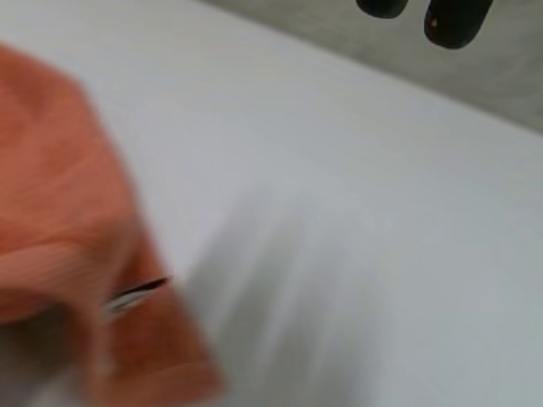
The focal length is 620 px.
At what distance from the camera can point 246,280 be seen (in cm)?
31.0

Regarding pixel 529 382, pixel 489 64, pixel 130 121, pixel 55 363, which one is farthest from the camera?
pixel 489 64

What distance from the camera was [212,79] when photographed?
50.7cm

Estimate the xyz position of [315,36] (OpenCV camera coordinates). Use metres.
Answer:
(0.045, -0.177, 0.658)

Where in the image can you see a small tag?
(129,298)

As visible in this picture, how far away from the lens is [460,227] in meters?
0.424

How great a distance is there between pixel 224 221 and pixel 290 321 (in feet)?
0.249

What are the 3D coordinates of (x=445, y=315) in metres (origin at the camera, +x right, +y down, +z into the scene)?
(0.090, 0.058, 0.339)

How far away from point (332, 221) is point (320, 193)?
31mm

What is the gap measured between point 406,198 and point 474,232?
0.159 feet

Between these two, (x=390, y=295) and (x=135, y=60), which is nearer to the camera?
(x=390, y=295)

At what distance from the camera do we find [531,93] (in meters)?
0.633

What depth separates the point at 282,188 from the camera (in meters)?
0.393

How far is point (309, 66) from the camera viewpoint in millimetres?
604

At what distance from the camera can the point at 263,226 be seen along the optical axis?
13.89 inches

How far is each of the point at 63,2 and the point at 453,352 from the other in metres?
0.449

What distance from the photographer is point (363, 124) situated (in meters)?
0.526

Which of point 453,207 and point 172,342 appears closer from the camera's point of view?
point 172,342
